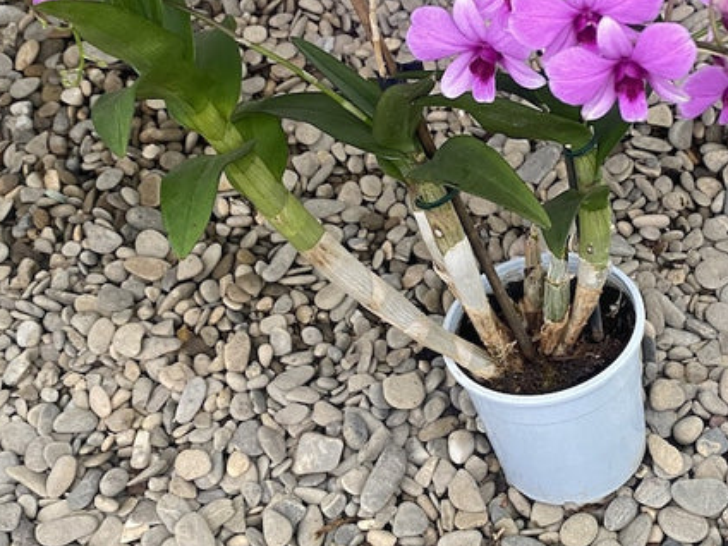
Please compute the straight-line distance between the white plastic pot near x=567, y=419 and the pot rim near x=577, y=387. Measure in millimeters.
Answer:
Approximately 29 mm.
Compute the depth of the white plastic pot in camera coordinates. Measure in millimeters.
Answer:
Approximately 1107 mm.
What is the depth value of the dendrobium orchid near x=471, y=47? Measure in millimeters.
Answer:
Approximately 880 mm.
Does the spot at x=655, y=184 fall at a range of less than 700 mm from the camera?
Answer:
Nope.
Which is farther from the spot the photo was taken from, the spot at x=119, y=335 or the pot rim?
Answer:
The spot at x=119, y=335.
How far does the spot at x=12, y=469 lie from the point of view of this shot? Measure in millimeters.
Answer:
Approximately 1246 mm.
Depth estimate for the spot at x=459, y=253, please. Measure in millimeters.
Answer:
Approximately 1060 mm.
